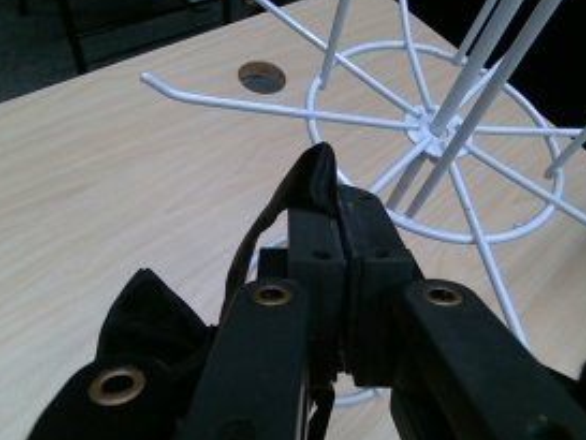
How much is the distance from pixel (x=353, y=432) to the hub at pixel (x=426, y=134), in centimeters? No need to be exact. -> Looks like 22 centimeters.
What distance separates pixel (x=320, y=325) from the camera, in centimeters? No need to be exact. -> The camera is 9 centimeters from pixel (x=320, y=325).
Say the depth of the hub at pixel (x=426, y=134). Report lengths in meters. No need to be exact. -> 0.18 meters from the camera.
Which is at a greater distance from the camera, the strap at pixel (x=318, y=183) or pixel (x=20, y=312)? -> It would be pixel (x=20, y=312).
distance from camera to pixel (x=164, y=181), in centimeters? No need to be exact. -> About 39 centimeters.
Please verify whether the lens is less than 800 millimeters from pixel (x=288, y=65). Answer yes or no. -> yes
